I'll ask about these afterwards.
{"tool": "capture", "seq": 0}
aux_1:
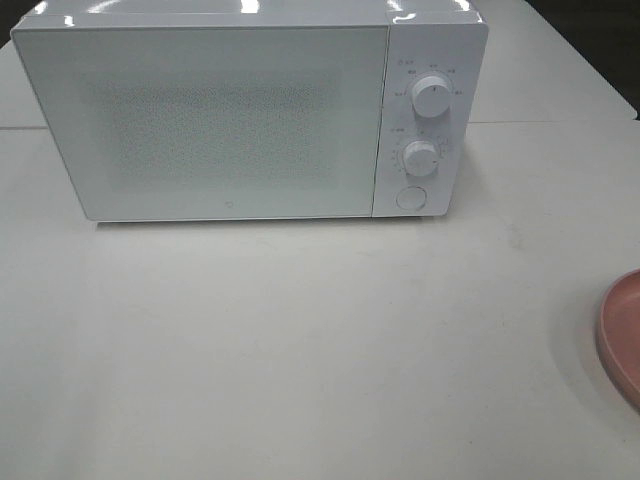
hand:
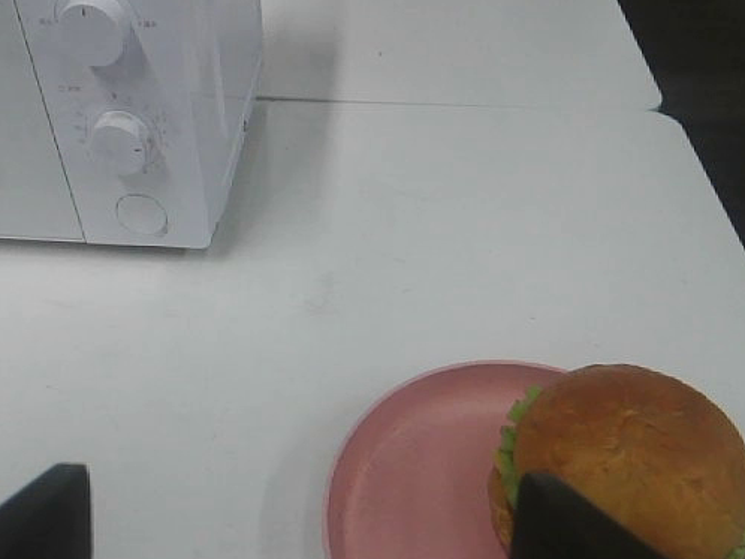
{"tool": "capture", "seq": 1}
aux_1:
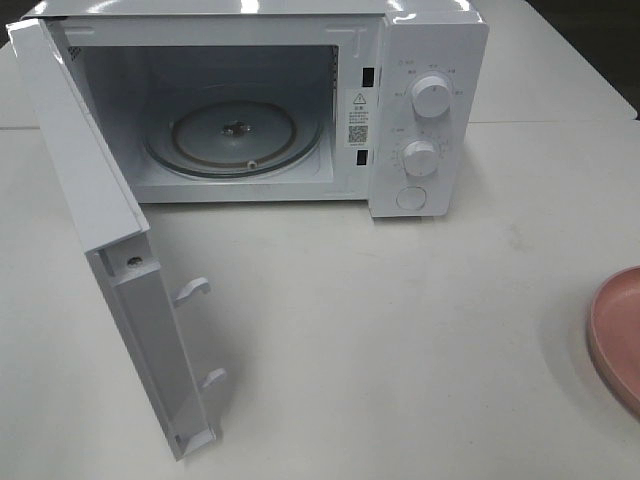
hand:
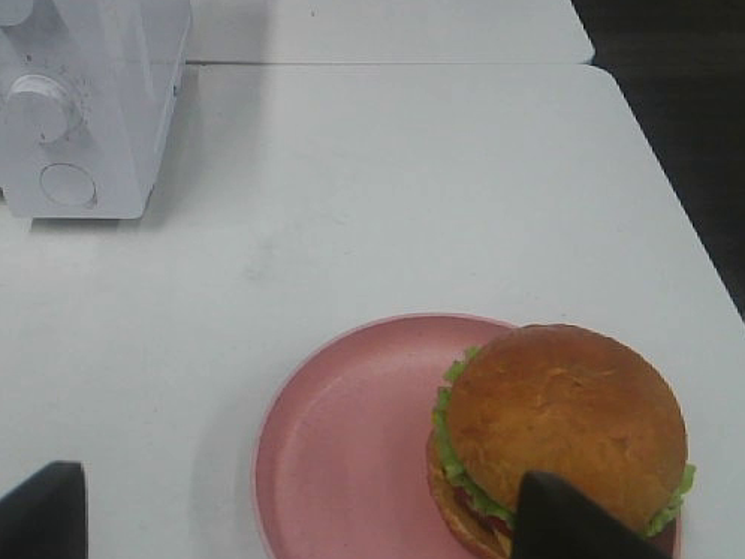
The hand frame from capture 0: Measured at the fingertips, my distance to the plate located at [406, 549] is 28.1 centimetres.
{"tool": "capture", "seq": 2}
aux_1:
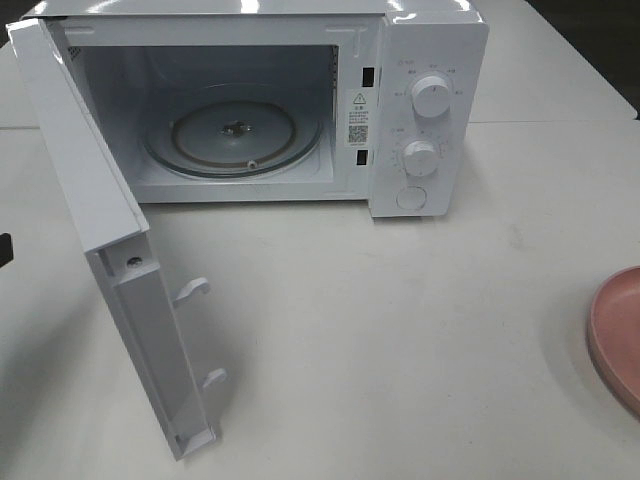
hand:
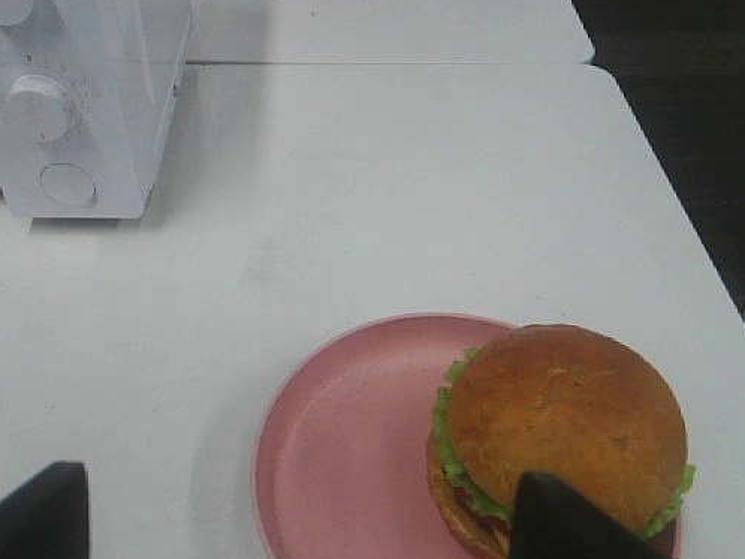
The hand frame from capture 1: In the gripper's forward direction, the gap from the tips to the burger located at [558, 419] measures 17.0 centimetres.
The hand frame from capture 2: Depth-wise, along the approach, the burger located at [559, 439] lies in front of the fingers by 16.5 centimetres.
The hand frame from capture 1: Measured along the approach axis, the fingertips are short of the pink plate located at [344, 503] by 22.6 centimetres.
